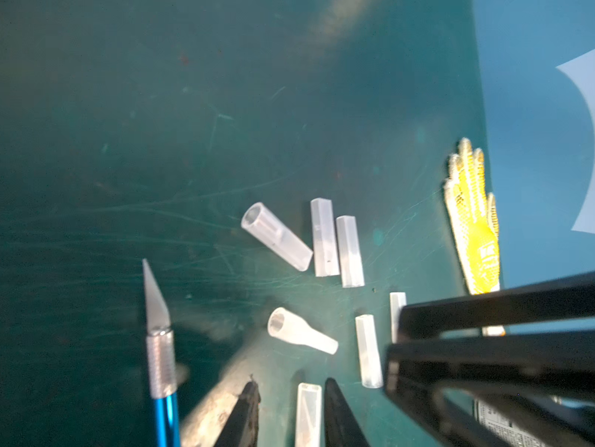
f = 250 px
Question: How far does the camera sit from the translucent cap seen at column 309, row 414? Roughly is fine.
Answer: 0.12 m.

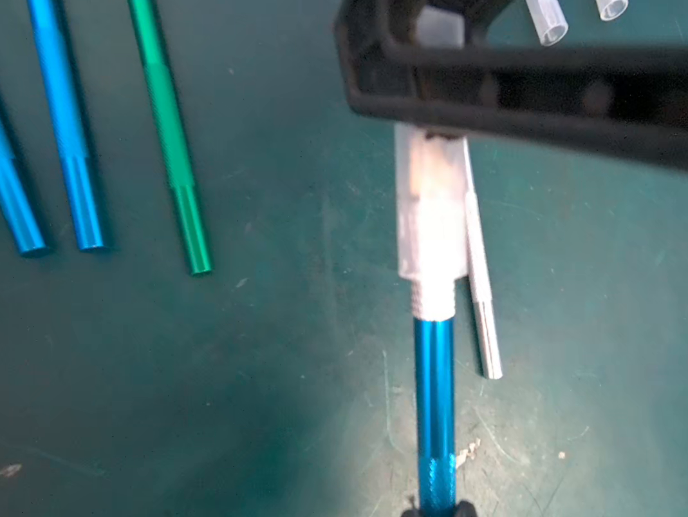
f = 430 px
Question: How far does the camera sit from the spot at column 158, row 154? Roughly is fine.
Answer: 0.16 m.

